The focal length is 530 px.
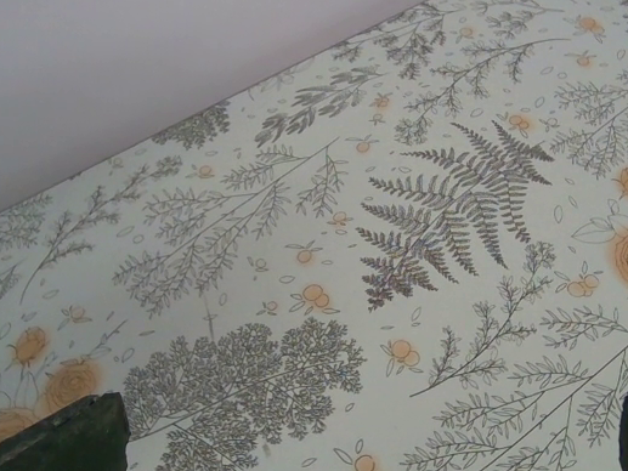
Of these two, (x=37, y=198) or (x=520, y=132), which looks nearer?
(x=520, y=132)

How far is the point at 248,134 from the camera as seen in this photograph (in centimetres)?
37.0

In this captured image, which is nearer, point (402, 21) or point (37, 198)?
point (37, 198)

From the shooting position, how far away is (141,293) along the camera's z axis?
1.049ft

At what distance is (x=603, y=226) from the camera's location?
299mm

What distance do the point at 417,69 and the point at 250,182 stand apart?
0.148m

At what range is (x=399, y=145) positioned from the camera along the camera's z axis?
1.143 ft

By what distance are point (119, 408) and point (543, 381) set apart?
0.228 m

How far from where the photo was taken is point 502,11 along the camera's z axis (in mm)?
398

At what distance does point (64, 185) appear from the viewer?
0.369 m

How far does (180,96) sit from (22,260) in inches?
5.92

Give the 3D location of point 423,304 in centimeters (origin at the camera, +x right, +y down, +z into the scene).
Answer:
(6.2, 3.8, 29.2)

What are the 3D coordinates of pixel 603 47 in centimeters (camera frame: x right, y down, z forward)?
(21.4, -13.9, 36.8)

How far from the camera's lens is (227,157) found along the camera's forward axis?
36.2 cm

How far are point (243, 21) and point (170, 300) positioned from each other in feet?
0.652

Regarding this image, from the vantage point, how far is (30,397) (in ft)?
0.976

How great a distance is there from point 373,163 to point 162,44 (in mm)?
160

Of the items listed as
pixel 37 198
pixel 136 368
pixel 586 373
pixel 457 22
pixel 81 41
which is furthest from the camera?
pixel 457 22

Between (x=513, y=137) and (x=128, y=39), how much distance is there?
0.257 meters

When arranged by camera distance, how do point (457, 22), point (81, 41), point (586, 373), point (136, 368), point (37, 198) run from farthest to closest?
point (457, 22)
point (37, 198)
point (81, 41)
point (136, 368)
point (586, 373)

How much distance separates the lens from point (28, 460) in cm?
7.4

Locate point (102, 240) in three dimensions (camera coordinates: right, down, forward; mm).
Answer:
(-131, 3, 342)
